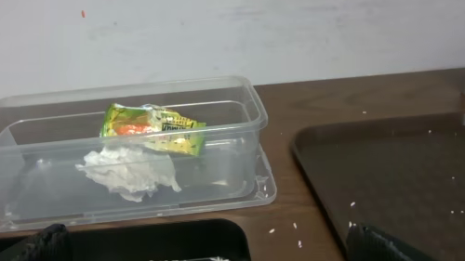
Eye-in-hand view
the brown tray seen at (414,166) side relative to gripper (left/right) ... right
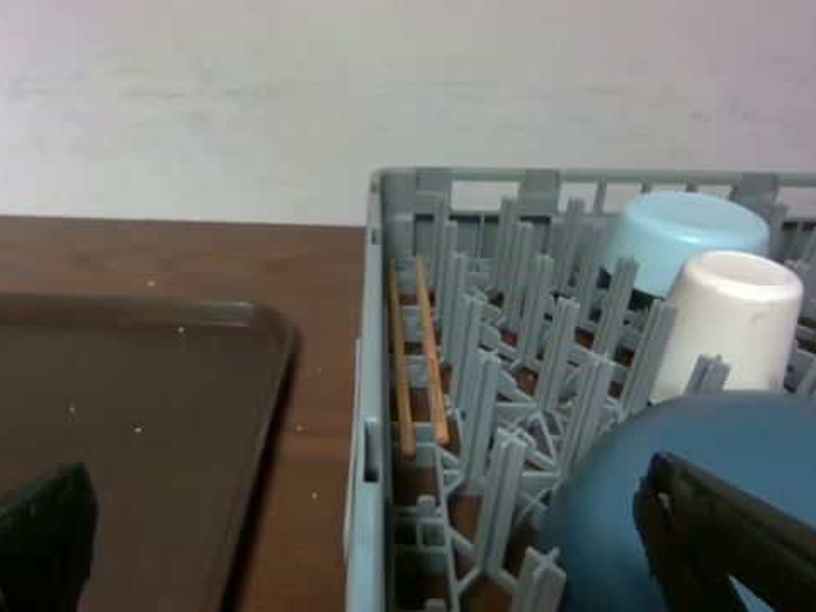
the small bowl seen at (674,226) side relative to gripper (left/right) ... right
